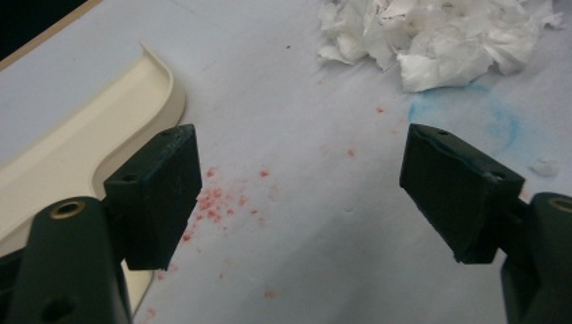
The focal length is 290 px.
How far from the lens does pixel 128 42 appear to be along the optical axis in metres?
0.266

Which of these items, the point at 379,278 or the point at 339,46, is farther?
the point at 339,46

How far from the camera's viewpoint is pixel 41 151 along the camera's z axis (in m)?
0.215

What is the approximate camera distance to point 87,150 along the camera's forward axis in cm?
20.2

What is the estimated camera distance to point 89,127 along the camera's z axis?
0.214 m

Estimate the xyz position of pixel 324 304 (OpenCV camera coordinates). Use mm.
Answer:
(15, 55, 113)

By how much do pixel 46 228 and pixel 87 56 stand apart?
10.89 inches

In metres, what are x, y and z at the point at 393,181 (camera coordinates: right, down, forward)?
(0.048, 0.009, 0.130)

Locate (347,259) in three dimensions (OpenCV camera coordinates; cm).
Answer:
(2.6, 4.0, 11.9)

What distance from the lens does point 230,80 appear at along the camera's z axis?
0.197m

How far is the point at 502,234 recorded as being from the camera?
7.1cm

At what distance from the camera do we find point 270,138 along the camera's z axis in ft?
0.530

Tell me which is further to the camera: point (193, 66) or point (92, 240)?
point (193, 66)

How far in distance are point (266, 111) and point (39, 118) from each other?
208 mm

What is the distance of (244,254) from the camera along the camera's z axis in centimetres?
13.2

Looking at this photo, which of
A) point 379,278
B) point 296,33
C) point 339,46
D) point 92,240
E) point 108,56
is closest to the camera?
point 92,240

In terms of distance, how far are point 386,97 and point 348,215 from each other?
6.8 cm

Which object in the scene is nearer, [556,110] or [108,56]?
[556,110]

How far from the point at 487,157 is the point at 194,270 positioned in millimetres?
123

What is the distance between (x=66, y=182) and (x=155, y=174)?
0.518 feet

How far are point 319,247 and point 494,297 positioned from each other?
0.207 feet

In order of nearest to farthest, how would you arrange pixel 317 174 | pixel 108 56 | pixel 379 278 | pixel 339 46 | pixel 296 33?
pixel 379 278, pixel 317 174, pixel 339 46, pixel 296 33, pixel 108 56

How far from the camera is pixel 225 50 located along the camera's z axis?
0.707ft
